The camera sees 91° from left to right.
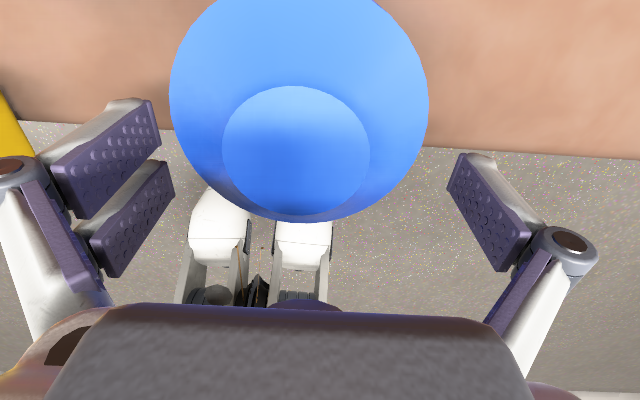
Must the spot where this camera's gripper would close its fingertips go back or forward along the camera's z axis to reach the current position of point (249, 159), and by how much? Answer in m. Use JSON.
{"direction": "back", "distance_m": 0.057}

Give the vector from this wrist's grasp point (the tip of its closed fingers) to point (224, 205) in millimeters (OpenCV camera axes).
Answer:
(-161, 26, 409)

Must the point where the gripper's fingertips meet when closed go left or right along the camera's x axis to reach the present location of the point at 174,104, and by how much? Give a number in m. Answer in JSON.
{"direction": "left", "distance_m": 0.034}

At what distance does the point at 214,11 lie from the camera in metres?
0.069

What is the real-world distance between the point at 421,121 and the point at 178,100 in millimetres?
64

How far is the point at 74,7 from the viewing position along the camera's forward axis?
149 mm

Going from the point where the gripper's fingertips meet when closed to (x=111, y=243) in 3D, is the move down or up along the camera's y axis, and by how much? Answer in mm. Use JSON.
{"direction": "down", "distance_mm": 30}

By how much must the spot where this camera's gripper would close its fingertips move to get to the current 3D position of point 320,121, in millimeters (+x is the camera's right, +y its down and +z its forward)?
(4, -1, -63)

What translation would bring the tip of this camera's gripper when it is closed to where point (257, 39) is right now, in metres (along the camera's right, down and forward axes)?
(-0.010, -0.018, -0.064)

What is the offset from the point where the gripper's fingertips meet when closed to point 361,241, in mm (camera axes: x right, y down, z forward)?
(187, 199, 1248)

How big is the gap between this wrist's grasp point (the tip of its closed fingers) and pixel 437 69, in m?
0.091

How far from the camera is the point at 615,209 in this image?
1261mm

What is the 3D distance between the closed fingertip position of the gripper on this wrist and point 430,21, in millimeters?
93

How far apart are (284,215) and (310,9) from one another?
0.189ft

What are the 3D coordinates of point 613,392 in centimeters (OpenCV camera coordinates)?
(221.7, 145.4, 236.5)

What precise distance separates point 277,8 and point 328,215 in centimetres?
5.9

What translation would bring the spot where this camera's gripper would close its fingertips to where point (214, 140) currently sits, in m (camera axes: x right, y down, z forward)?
(-0.023, 0.001, -0.052)

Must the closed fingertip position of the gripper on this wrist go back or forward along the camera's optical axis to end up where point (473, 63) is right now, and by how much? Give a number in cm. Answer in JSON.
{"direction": "forward", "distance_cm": 3.2}

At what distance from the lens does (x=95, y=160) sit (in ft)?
0.293

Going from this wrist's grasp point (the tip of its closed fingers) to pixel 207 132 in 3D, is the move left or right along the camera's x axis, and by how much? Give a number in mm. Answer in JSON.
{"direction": "left", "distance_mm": 25}
